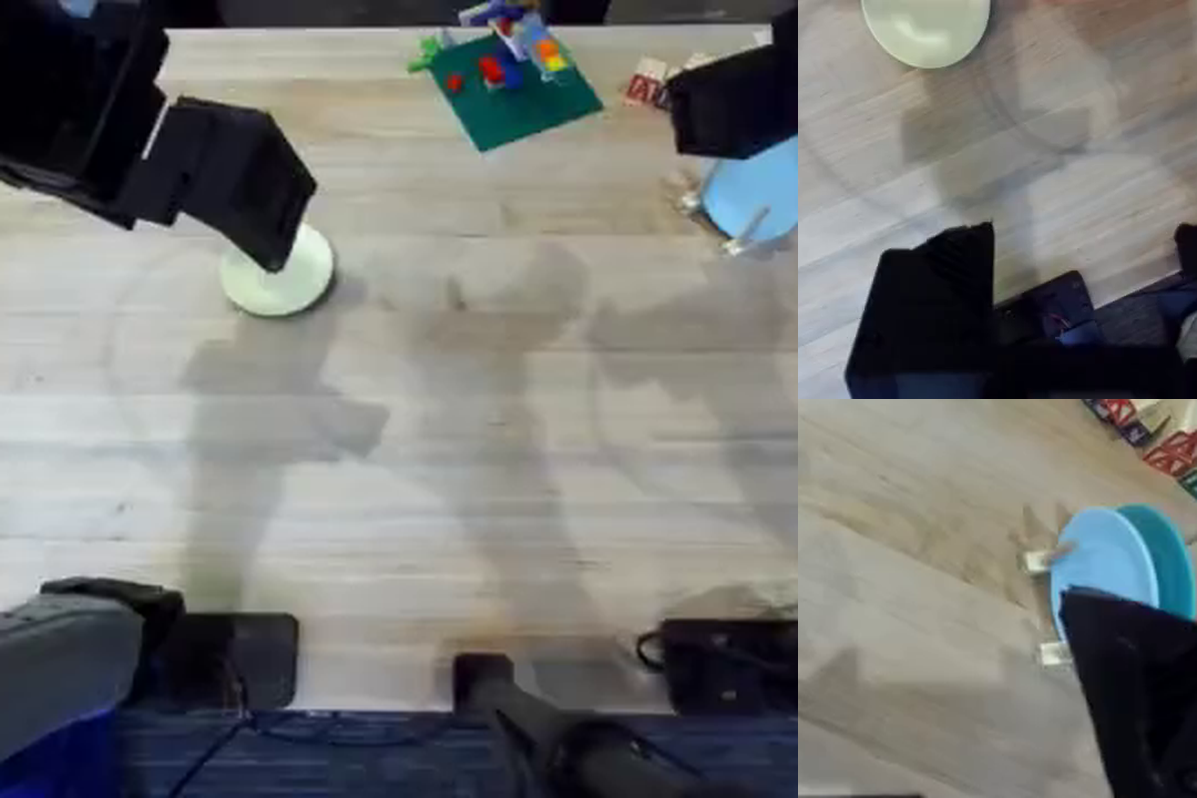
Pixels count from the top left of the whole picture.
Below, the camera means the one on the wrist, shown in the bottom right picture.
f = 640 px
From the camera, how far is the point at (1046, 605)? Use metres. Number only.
0.492
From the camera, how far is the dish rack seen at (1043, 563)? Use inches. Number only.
18.7
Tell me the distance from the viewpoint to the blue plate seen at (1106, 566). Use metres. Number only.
0.425
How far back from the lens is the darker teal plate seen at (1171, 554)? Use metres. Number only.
0.400
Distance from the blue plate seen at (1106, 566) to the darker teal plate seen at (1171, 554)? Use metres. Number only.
0.042
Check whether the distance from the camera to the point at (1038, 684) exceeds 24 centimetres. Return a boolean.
true
